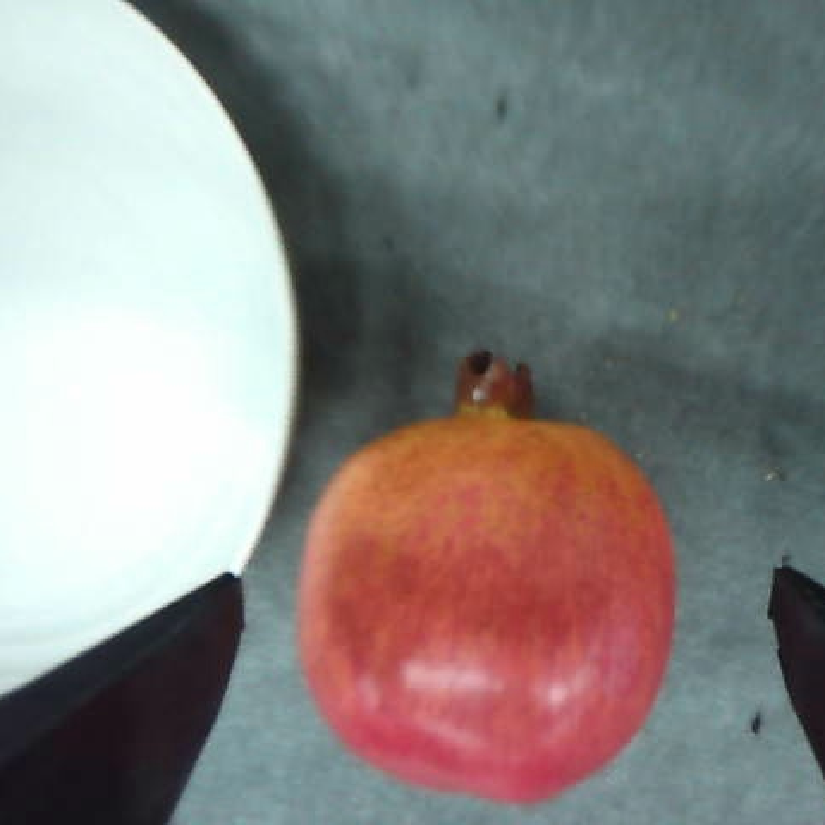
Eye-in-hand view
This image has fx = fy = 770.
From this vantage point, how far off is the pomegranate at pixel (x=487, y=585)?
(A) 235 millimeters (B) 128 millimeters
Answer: B
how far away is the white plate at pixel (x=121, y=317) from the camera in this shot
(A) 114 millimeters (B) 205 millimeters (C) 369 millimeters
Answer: B
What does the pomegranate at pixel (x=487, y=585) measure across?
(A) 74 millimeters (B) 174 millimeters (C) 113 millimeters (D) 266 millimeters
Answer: A
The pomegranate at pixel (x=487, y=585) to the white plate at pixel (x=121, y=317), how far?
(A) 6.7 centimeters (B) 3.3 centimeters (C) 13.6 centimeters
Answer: C
